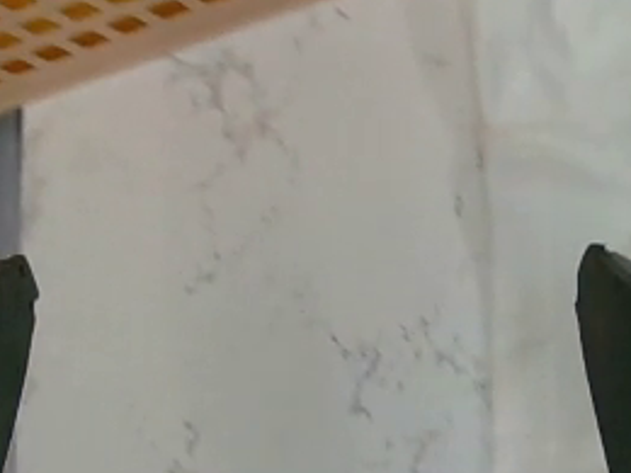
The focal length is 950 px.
Let me know the depth of pixel (6,384). Use a full sentence. Answer: Seen from the camera, pixel (6,384) lies at a depth of 5.4 inches.
Let me know the depth of pixel (556,122). Use a full sentence. Answer: Seen from the camera, pixel (556,122) lies at a depth of 12.4 inches.
Let me know the depth of pixel (158,425). Use a full sentence. Answer: Seen from the camera, pixel (158,425) lies at a depth of 14.6 inches.
Let me know the depth of pixel (129,445). Use a full sentence. Answer: Seen from the camera, pixel (129,445) lies at a depth of 14.8 inches.
Let me know the depth of pixel (49,146). Use a full sentence. Answer: Seen from the camera, pixel (49,146) lies at a depth of 16.8 inches.
Let me know the depth of pixel (273,326). Use a full sentence. Answer: Seen from the camera, pixel (273,326) lies at a depth of 13.9 inches.
